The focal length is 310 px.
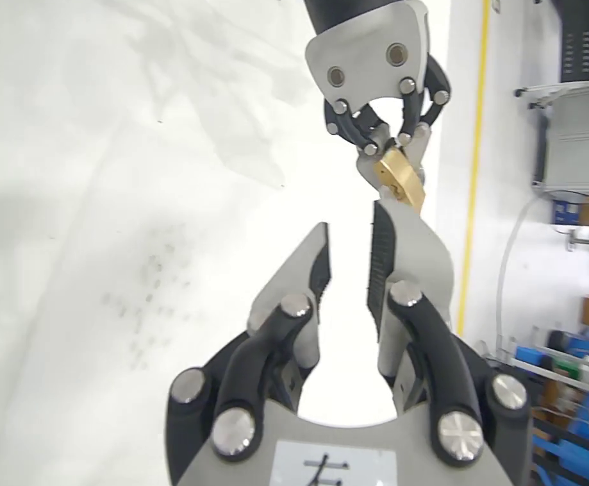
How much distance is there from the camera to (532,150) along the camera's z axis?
254.5 cm

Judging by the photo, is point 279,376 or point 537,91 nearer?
point 279,376

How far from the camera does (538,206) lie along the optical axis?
2733 mm

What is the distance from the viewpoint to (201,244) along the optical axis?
0.328m

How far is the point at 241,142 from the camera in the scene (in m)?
0.337

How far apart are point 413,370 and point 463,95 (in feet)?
7.648

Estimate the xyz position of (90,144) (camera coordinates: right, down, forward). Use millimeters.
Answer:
(-175, -85, 271)

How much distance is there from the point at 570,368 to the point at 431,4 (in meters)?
3.426

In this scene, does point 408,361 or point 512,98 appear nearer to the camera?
point 408,361

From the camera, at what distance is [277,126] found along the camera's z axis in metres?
0.356

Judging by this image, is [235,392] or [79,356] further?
[79,356]

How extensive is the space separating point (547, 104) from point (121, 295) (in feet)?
11.781

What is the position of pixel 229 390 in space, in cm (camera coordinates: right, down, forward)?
(-1.4, 3.2, 7.0)

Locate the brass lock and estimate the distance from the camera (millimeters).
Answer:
[401,179], 179 millimeters

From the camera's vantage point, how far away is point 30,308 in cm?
26.6

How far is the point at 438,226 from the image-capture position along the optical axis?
184.4 centimetres

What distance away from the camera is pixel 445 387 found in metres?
0.064
